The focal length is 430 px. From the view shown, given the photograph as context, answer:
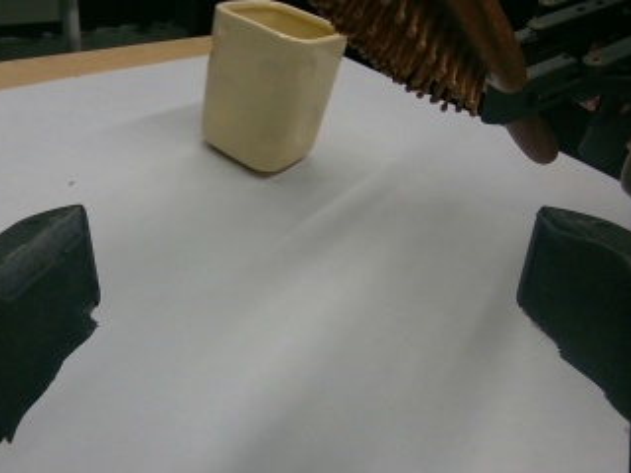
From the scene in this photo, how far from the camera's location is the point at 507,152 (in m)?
0.527

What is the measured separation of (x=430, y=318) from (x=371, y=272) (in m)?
0.048

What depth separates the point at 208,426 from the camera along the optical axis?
185 millimetres

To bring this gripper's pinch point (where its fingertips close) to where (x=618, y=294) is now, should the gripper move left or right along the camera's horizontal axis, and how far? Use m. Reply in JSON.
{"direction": "right", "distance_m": 0.046}

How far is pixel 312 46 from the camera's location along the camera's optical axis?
28.5 centimetres

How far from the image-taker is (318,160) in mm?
394

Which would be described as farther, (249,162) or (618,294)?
(249,162)

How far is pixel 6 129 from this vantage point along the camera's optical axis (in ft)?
0.992

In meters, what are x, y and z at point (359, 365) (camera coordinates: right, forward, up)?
(0.024, 0.236, -0.070)

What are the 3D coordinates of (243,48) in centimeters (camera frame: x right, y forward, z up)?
(-5.0, 29.2, 13.0)

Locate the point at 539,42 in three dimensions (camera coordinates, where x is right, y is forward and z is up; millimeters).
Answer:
(114, 228, 99)

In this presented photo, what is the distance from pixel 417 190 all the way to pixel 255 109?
17.2 cm

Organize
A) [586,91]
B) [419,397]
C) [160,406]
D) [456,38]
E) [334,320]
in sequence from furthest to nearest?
[334,320]
[419,397]
[586,91]
[160,406]
[456,38]

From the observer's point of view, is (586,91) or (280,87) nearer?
(586,91)

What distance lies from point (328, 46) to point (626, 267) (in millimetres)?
275

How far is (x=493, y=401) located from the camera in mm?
244

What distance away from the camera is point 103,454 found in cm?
16.4

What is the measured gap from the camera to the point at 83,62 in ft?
1.513

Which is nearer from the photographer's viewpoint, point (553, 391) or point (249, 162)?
point (553, 391)

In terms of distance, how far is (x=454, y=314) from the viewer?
28.9cm

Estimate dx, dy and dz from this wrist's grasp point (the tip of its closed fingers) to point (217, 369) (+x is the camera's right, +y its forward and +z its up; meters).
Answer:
(-0.048, 0.096, -0.064)

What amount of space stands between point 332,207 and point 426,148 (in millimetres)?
186

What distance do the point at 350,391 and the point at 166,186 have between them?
0.624 feet

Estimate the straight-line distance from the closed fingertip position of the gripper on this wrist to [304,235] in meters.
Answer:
0.194

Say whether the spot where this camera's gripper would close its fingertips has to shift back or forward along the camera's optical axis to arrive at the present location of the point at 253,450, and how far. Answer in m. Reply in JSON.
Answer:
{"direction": "forward", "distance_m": 0.072}

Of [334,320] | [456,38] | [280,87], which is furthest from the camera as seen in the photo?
[280,87]

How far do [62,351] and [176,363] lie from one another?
141 mm
